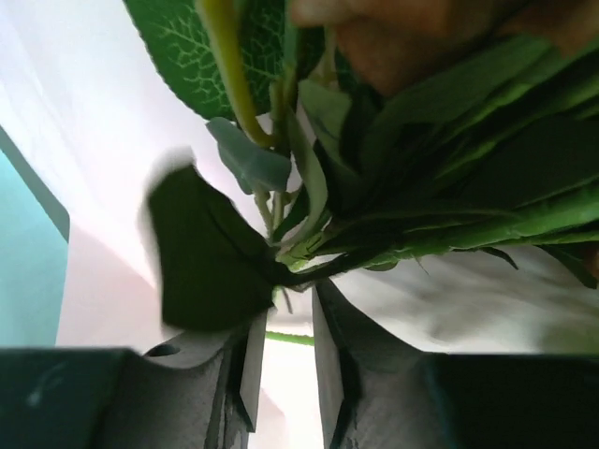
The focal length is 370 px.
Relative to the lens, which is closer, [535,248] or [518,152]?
[518,152]

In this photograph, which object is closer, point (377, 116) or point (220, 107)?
point (377, 116)

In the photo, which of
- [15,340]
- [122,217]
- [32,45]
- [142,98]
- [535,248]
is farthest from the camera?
[15,340]

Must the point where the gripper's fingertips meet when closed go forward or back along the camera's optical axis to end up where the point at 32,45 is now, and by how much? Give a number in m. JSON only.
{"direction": "forward", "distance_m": 0.041}

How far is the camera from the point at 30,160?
329 millimetres

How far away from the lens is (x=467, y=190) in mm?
80

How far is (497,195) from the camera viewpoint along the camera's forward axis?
2.99 inches

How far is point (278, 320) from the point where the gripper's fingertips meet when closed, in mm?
91

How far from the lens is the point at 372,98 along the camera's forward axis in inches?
2.90

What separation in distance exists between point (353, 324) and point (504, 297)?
2.39 inches

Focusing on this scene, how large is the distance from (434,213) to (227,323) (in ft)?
0.182

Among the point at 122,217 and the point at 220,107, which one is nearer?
the point at 220,107

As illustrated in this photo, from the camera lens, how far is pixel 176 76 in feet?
0.336

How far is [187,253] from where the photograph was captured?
0.093 meters

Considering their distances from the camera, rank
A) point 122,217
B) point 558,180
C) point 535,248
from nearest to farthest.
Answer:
point 558,180 < point 535,248 < point 122,217

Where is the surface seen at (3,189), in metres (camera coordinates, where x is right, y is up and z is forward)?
(-0.321, 0.041, 0.393)

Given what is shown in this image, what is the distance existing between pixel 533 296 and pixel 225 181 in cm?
12.6

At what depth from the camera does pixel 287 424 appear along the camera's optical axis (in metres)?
0.350

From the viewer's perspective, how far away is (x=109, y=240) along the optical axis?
1.126ft

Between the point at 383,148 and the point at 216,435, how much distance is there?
0.064 metres

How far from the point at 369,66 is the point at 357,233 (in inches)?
1.75

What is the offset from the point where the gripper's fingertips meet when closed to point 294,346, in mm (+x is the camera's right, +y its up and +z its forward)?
(0, -60, 99)

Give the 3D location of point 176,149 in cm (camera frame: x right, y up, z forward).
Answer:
(-5.8, 3.7, 17.3)

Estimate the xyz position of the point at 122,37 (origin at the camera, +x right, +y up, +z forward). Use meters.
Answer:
(-0.070, 0.075, 0.143)

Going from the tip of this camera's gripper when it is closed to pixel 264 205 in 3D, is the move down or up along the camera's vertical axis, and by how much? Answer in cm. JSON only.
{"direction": "up", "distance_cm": 2.7}

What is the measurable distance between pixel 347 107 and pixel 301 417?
335 mm

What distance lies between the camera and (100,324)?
0.335 metres
